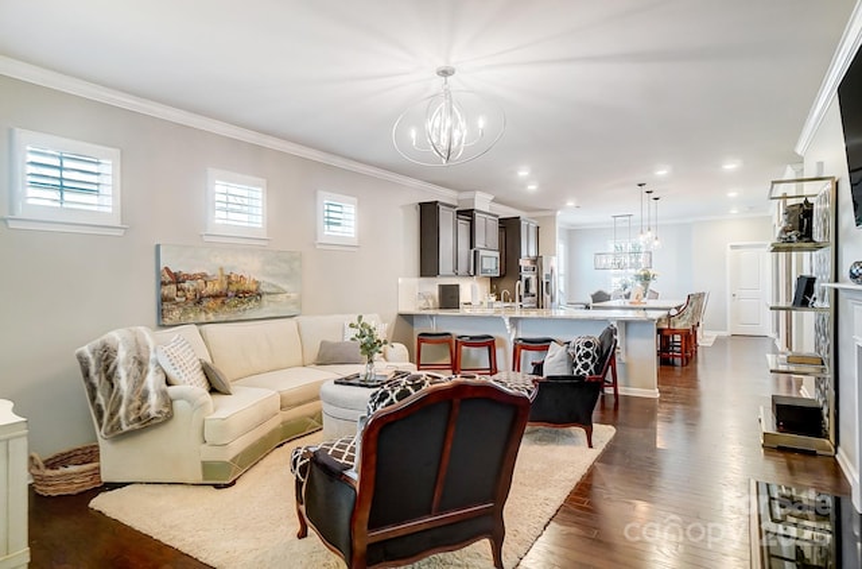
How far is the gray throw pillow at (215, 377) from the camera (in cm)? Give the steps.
Opposite edges: (200, 359), (230, 394)
Actual size ≈ 34.9 cm
Apparent size = √((230 - 200)² + (394 - 359)²) = 46 px
Focal length ≈ 480 px
Depth = focal length · actual size / apparent size = 480 · 34.9 / 46 = 364.2 cm
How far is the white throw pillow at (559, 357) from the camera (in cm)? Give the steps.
Opposite edges: (556, 342), (556, 376)
Actual size ≈ 28.1 cm
Apparent size = 376 - 342 = 34 px
Depth = focal length · actual size / apparent size = 480 · 28.1 / 34 = 396.7 cm
